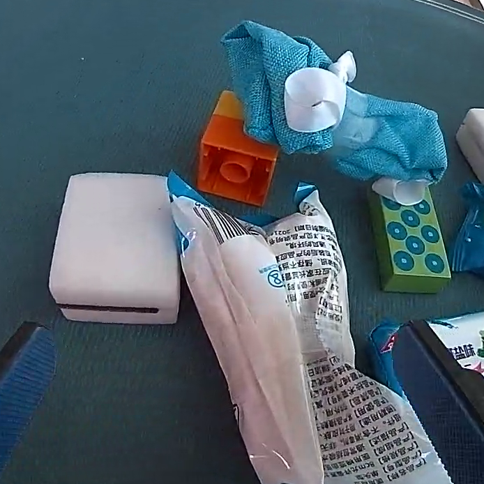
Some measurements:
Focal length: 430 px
Input: If a person looks straight into the lens, is the orange block at pixel <235, 158> on their left side relative to the white sponge?
a: no b: yes
Output: b
Input: If you covered the right half of this photo with your hand, would most of the green dotted box at pixel <409, 246> still be visible?
a: no b: yes
Output: a
Input: If the picture were rotated 270 degrees clockwise, would the orange block at pixel <235, 158> appear above or below the white sponge?
a: below b: above
Output: b
Input: If each half of the frame held a separate inventory, which half's inventory, left or right, would be missing the green dotted box at pixel <409, 246>?
a: left b: right
Output: a
